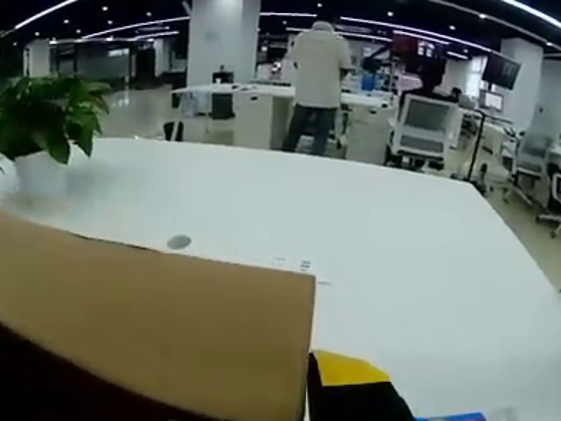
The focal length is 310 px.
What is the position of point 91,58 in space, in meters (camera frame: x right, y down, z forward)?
(-4.017, -3.169, 4.965)

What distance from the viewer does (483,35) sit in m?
4.605

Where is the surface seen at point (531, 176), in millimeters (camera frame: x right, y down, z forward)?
(2759, -380, 2546)

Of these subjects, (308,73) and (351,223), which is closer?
(351,223)

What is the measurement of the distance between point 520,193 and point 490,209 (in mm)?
2893

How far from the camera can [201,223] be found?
0.555 meters

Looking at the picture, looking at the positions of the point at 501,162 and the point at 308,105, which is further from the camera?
the point at 501,162

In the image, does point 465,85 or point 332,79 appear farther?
point 465,85

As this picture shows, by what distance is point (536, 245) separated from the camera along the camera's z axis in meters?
1.999

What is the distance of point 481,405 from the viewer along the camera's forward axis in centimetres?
23.0

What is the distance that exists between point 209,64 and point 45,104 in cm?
504.6

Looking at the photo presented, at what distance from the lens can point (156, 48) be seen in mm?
5233

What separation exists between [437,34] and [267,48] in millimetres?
3484

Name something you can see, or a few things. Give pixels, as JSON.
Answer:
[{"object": "lid", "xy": [126, 309]}]

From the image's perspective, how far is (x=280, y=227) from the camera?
0.559 meters

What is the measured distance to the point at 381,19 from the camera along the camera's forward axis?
496.5cm

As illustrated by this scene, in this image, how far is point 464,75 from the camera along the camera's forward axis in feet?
16.696

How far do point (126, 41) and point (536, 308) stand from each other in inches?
271.02
